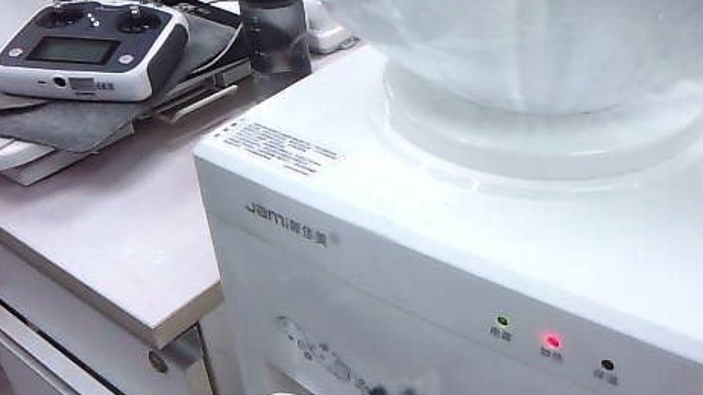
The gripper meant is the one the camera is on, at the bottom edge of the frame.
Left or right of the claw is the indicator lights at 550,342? right
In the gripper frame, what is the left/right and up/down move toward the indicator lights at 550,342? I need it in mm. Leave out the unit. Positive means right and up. (48, -153)
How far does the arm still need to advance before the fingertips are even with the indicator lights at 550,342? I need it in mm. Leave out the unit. 142
